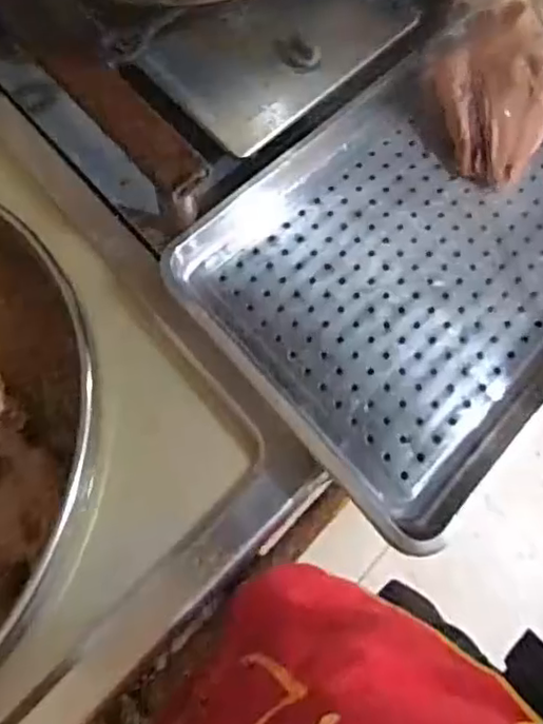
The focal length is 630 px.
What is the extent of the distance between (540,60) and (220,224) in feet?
1.340

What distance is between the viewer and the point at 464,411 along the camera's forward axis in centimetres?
69.1

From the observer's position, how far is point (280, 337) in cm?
70.3

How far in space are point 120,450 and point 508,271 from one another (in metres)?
0.473

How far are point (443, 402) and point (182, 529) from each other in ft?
0.982

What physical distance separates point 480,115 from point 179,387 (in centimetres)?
46.6

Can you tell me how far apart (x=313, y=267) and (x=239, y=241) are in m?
0.090

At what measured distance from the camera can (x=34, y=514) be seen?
856 millimetres

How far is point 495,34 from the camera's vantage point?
63.8 centimetres

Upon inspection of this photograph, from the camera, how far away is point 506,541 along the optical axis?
1.435 meters

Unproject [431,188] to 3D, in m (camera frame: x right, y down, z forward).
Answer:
(0.198, -0.217, 0.746)

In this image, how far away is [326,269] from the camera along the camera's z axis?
2.362 feet

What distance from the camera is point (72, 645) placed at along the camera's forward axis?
686mm

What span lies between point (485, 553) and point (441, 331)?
868 millimetres

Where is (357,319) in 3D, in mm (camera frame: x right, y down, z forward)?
(96, -55, 709)

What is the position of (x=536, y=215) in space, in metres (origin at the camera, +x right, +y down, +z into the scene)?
(0.320, -0.180, 0.736)

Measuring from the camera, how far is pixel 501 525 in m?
1.439

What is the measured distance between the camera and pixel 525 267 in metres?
0.722
